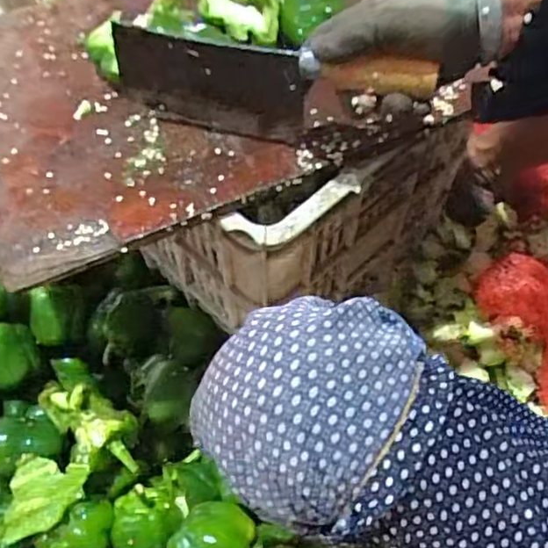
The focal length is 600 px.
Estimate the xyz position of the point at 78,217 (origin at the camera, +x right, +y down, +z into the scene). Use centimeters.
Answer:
(-15.1, -4.1, 48.4)

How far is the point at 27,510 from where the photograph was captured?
1.757ft

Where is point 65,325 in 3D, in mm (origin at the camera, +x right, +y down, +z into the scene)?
(-240, 63, 703)

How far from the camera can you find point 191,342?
0.690 meters

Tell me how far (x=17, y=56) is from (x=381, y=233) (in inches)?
15.64

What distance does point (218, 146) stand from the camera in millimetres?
524

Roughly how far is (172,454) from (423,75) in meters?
0.472

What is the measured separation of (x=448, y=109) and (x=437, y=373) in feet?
1.069

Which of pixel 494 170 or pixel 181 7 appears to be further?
pixel 494 170

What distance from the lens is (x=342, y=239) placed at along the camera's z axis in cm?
61.0

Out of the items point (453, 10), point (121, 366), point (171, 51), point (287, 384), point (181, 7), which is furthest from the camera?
point (121, 366)

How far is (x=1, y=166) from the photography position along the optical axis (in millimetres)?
514

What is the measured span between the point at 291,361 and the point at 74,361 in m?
0.505

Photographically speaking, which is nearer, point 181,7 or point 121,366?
point 181,7

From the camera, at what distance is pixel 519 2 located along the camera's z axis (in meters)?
0.415

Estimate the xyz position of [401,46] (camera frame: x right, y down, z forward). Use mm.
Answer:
(88, -151, 430)

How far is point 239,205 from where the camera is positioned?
1.635 ft

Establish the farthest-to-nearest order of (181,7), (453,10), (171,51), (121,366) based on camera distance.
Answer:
(121,366) → (181,7) → (171,51) → (453,10)

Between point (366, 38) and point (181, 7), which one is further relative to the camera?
point (181, 7)

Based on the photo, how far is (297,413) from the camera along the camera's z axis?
0.837 feet

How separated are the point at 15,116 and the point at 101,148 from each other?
3.44 inches

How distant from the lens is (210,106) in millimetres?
520

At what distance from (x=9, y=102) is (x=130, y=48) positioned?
13.8 centimetres
